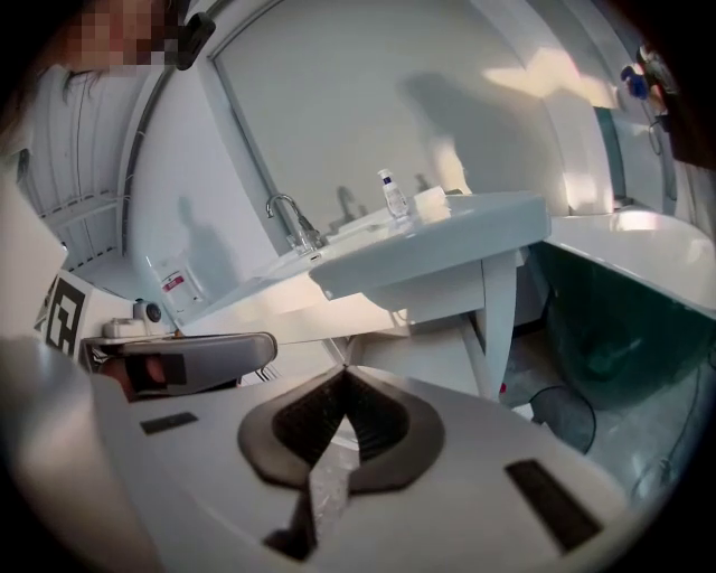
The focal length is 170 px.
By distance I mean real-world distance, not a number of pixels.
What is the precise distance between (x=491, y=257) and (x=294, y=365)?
0.453 meters

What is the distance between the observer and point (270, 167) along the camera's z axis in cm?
73.2

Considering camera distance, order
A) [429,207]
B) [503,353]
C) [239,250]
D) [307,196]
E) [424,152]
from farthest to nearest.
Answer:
1. [239,250]
2. [307,196]
3. [424,152]
4. [429,207]
5. [503,353]

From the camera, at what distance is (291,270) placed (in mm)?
664

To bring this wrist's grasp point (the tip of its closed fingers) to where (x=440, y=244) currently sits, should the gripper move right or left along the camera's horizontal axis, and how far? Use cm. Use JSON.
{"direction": "right", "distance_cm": 9.2}

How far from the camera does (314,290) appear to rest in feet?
0.708

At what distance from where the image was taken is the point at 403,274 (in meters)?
0.175

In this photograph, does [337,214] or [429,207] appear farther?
[337,214]

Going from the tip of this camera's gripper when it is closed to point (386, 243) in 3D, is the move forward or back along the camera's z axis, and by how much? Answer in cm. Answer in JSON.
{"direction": "forward", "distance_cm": 6.0}

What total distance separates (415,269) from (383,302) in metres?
0.088

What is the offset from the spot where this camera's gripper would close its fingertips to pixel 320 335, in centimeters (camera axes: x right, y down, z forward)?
(-5.4, 4.4, 20.8)

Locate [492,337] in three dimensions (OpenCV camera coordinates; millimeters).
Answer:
(227, 85, 220)

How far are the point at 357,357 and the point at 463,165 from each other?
32.80 inches

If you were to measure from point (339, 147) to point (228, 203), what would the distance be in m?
0.638

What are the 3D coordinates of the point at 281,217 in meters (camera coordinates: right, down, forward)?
(-0.388, -0.368, 0.850)

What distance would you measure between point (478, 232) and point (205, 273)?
1.551 metres

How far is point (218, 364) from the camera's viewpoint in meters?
0.087

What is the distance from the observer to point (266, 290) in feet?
0.788

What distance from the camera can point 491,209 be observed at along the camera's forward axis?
0.124 m

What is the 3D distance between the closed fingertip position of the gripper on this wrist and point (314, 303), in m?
0.131

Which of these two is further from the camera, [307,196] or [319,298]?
[307,196]

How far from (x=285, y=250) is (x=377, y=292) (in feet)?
2.480

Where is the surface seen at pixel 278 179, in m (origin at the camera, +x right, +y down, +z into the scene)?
(-0.387, -0.548, 0.756)

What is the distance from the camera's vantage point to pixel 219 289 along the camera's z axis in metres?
1.091

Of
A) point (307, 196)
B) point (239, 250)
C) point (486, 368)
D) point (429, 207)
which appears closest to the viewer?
point (486, 368)

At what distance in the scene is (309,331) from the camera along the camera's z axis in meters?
0.318

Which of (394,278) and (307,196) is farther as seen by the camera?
(307,196)
